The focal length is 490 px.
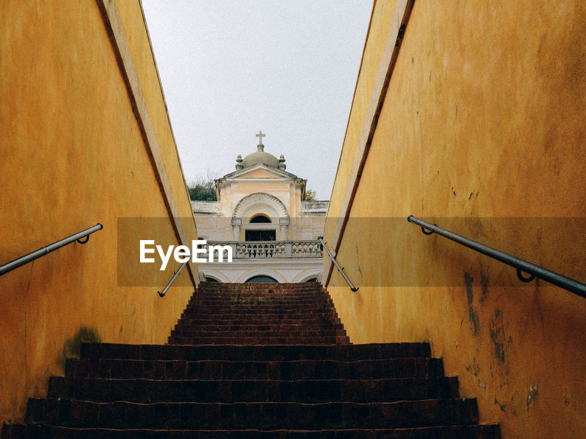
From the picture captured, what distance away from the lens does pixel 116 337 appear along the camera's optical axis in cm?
459

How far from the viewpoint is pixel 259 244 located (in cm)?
1879

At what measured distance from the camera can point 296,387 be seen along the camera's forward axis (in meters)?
3.04

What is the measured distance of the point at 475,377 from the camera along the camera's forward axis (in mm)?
2907

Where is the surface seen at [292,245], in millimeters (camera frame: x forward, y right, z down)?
(18861, -61, 1028)

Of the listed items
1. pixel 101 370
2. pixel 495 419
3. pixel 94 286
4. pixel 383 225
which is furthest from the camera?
pixel 383 225

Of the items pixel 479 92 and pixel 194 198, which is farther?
pixel 194 198

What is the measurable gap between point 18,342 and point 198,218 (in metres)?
21.7

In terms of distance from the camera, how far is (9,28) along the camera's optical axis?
8.96ft

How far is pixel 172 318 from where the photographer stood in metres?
7.20

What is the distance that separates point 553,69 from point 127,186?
411 centimetres

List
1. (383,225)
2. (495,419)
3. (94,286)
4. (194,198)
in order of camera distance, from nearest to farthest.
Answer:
(495,419) < (94,286) < (383,225) < (194,198)

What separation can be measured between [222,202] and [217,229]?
143cm

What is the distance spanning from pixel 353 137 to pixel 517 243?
460 cm

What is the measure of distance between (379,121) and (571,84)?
342 cm

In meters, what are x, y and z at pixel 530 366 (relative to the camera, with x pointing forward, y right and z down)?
(2.38, 1.12, 0.70)

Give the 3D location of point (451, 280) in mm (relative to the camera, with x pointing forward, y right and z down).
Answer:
(3348, 1050, 413)

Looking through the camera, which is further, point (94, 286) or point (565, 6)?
point (94, 286)

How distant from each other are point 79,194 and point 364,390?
8.48 feet

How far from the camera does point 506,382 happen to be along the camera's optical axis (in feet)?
8.45

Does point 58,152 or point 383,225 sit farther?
point 383,225

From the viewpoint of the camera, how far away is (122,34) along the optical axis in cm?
493

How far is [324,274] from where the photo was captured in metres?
9.56
